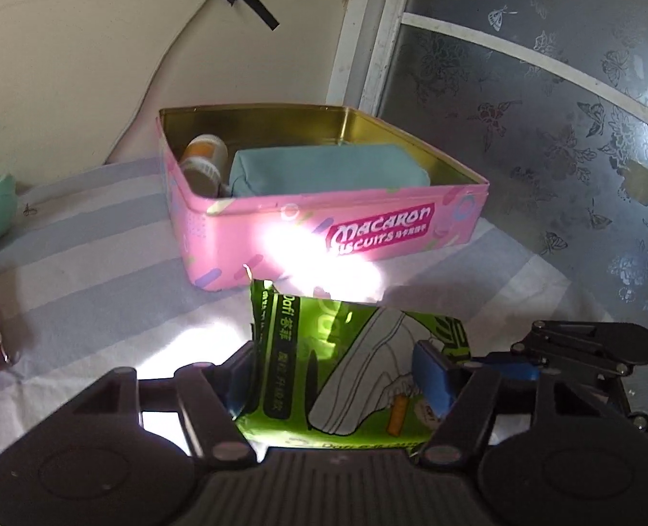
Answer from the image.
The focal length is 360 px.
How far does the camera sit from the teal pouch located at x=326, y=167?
The depth is 13.7 inches.
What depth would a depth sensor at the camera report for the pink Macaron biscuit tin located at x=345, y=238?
Looks like 11.0 inches.
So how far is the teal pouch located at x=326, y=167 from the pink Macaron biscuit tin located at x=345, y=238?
Roughly 4.0 inches in a straight line.
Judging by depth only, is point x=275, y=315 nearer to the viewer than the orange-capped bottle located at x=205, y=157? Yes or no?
yes
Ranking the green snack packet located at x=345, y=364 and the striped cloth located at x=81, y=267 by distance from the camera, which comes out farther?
That's the striped cloth.
